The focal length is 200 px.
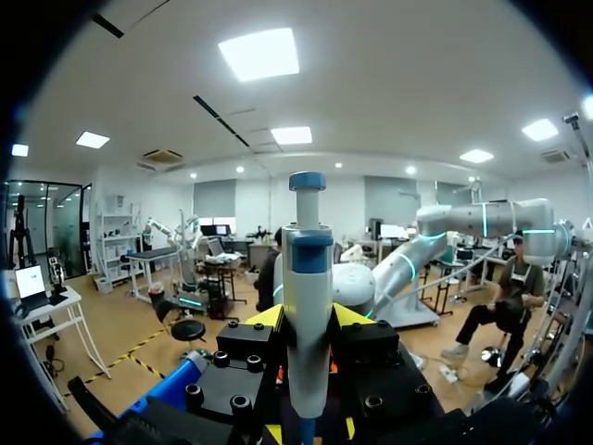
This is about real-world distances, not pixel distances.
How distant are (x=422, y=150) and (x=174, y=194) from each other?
6420 mm

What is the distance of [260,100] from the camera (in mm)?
1855

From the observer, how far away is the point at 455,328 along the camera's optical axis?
5.403 feet

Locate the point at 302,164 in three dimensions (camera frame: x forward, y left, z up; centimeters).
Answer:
(435.5, 8.0, 156.2)

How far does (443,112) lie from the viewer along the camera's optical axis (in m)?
1.693

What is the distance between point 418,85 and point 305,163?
317.1cm

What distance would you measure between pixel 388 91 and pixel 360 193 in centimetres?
377.5

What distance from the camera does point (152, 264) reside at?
3.862 metres

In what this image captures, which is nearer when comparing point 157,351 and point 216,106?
point 157,351

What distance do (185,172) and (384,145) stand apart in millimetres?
4583

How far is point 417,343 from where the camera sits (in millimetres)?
1565

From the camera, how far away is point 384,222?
5.264 metres

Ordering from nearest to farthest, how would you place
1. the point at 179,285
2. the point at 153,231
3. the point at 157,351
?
the point at 157,351 < the point at 179,285 < the point at 153,231

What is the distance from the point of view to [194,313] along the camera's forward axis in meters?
2.189

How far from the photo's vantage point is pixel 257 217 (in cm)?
547.9

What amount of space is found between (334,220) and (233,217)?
2956 millimetres

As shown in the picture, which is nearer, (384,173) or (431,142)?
(431,142)

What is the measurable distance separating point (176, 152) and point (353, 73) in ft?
10.929

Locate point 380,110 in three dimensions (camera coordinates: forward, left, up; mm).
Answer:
(2016, -939, 1537)

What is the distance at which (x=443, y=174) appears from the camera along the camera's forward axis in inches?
168.67

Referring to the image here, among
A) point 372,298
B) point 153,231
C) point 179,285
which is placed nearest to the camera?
point 372,298

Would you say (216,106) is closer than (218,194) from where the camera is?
Yes

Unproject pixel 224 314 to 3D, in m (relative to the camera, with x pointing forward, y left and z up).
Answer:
(2.270, 1.067, -1.083)
